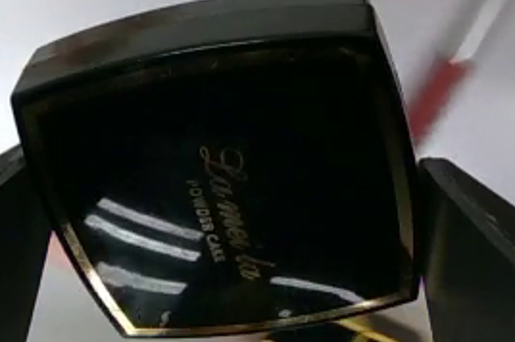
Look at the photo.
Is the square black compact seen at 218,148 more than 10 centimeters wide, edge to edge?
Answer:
No.
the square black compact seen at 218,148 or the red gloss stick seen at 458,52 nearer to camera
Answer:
That's the square black compact.
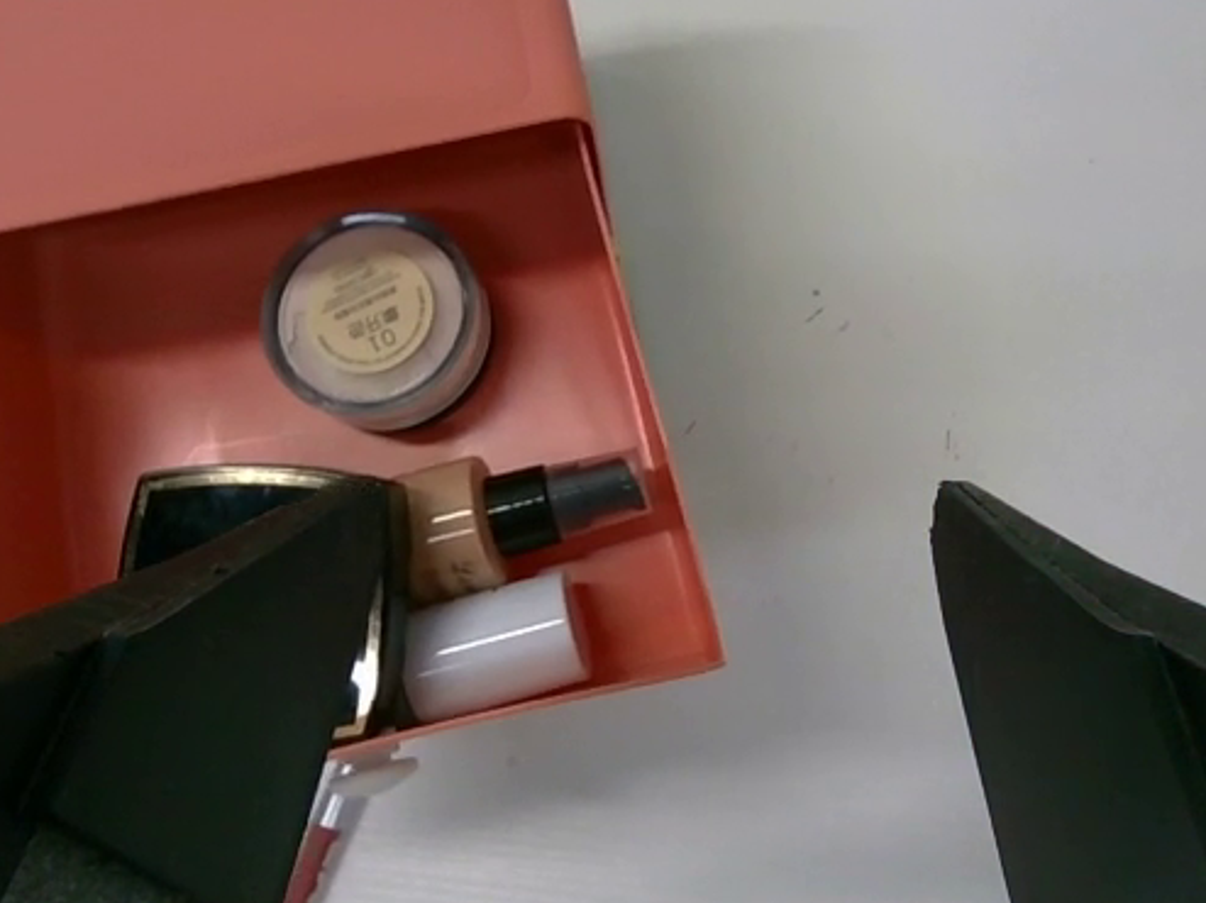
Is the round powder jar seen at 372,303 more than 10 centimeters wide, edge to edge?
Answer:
No.
